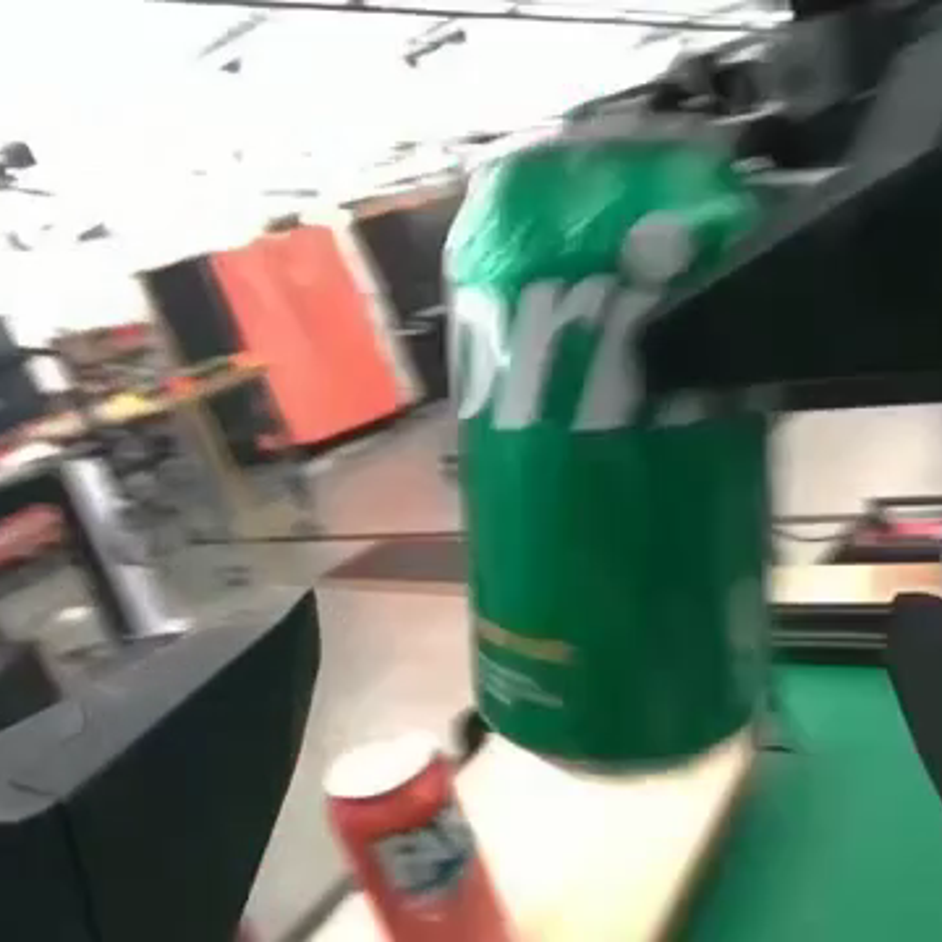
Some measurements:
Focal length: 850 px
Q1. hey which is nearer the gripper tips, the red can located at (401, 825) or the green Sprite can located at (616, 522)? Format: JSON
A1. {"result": "green Sprite can"}

